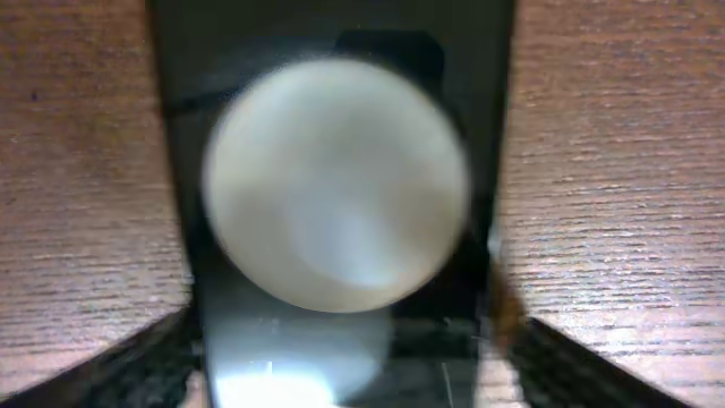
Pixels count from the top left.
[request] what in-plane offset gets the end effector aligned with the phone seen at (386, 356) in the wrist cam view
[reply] right: 0.7 cm, down: 0.8 cm
